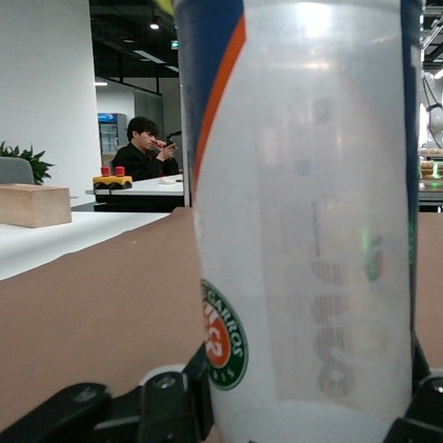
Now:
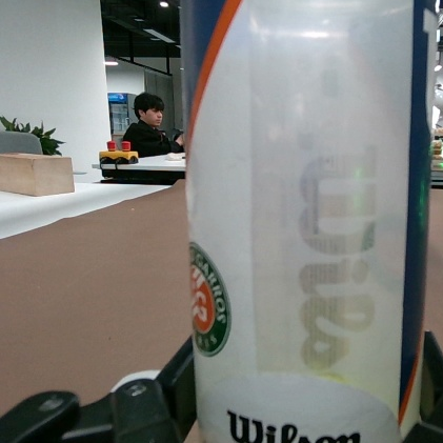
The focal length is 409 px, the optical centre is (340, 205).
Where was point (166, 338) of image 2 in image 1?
hidden
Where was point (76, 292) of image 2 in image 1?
[90, 337]
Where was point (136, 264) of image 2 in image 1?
[145, 304]
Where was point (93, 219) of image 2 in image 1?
[95, 254]
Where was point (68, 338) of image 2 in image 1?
hidden
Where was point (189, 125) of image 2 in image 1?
moved
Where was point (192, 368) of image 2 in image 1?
on the gripper
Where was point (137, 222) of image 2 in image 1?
[140, 256]
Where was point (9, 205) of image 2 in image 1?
[8, 239]
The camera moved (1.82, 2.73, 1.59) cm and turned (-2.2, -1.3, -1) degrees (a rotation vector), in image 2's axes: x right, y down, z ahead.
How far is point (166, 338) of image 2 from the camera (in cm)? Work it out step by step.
Match in image 1: hidden, so can't triangulate
Estimated depth ≈ 32.4 cm
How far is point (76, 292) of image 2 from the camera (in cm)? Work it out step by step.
Match in image 1: (90, 337)
Lens distortion: small
Without the rotation = (90, 337) rotated by (2.2, 1.3, 1) degrees = (103, 314)
Disparity in x = 103 - 76 = 27 px
Pixels from centre = 103 - 340 = -237 px
Depth = (focal length × move right - pixels from centre × move ahead) / disparity = (409 × 1.82 - (-237) × 1.59) / 27 = (744.38 - (-376.83)) / 27 = 1121.21 / 27 = 41.5 cm
